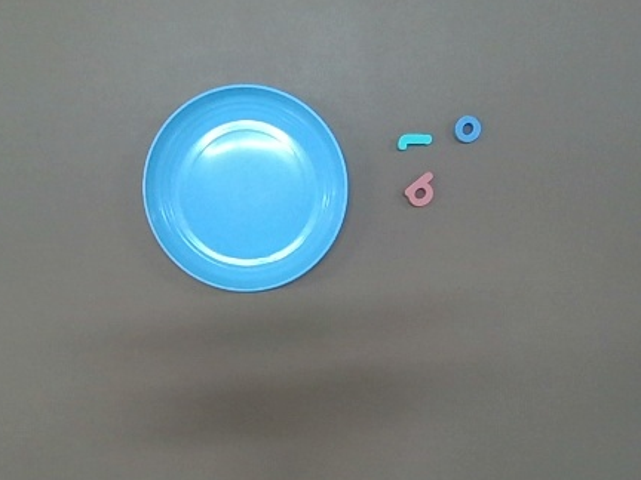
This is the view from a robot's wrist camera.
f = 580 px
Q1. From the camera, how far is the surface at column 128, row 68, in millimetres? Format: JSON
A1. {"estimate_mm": 559}

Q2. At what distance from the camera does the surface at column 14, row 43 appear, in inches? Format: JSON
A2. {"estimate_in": 21.6}

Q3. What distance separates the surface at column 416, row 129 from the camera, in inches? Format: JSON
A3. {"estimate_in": 23.0}

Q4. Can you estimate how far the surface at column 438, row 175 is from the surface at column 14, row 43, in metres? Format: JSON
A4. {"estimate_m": 0.435}

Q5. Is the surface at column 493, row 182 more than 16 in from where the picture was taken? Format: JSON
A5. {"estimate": true}

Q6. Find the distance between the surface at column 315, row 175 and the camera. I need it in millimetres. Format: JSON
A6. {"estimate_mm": 574}

